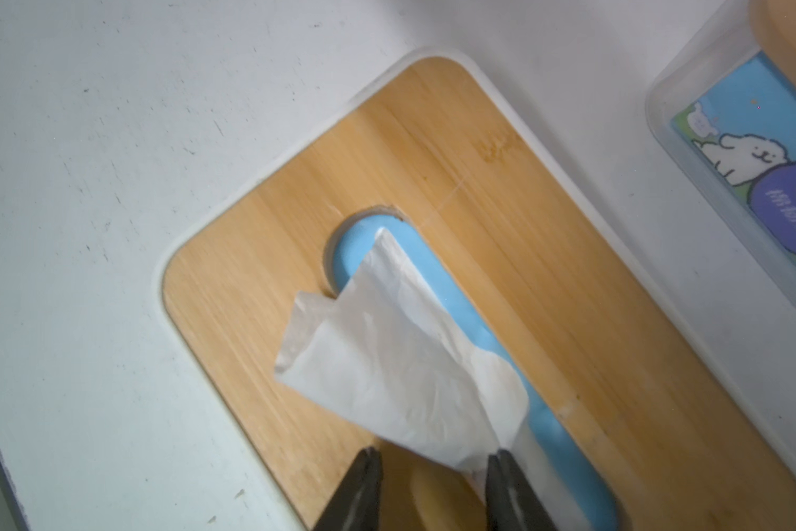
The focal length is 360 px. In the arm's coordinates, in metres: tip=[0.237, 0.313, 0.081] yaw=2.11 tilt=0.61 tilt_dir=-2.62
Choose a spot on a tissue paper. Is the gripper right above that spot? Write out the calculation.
Tissue paper: at (401, 368)
Spot straight below the gripper: (430, 469)
Error right in the picture ≈ -0.007 m
Error up in the picture ≈ 0.025 m
Picture right, in the arm's axes = (cos(yaw), sin(yaw)) = (cos(2.11), sin(2.11)) = (-0.513, 0.858)
Picture up, in the arm's axes = (-sin(yaw), cos(yaw)) = (-0.858, -0.513)
Move = error right × picture right + error up × picture up = -0.007 × (-0.513, 0.858) + 0.025 × (-0.858, -0.513) = (-0.018, -0.019) m
Goal = tip + move = (0.237, 0.313) + (-0.018, -0.019) = (0.219, 0.294) m
Length of the move = √((-0.018)² + (-0.019)²) = 0.026 m
Lined up (within 0.02 m)? 0.026 ≥ 0.02, so no
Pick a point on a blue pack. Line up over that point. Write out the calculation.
Blue pack: at (352, 251)
Spot straight below the gripper: (430, 469)
Error right in the picture ≈ -0.024 m
Error up in the picture ≈ 0.057 m
Picture right, in the arm's axes = (cos(yaw), sin(yaw)) = (cos(2.11), sin(2.11)) = (-0.513, 0.858)
Picture up, in the arm's axes = (-sin(yaw), cos(yaw)) = (-0.858, -0.513)
Move = error right × picture right + error up × picture up = -0.024 × (-0.513, 0.858) + 0.057 × (-0.858, -0.513) = (-0.037, -0.050) m
Goal = tip + move = (0.237, 0.313) + (-0.037, -0.050) = (0.200, 0.263) m
Length of the move = √((-0.037)² + (-0.050)²) = 0.062 m
Lined up before moving (within 0.02 m)? 0.062 ≥ 0.02, so no
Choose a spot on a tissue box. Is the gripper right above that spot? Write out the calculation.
Tissue box: at (467, 161)
Spot straight below the gripper: (430, 469)
Error right in the picture ≈ 0.012 m
Error up in the picture ≈ 0.083 m
Picture right, in the arm's axes = (cos(yaw), sin(yaw)) = (cos(2.11), sin(2.11)) = (-0.513, 0.858)
Picture up, in the arm's axes = (-sin(yaw), cos(yaw)) = (-0.858, -0.513)
Move = error right × picture right + error up × picture up = 0.012 × (-0.513, 0.858) + 0.083 × (-0.858, -0.513) = (-0.077, -0.032) m
Goal = tip + move = (0.237, 0.313) + (-0.077, -0.032) = (0.160, 0.281) m
Length of the move = √((-0.077)² + (-0.032)²) = 0.083 m
Lined up (within 0.02 m)? 0.083 ≥ 0.02, so no
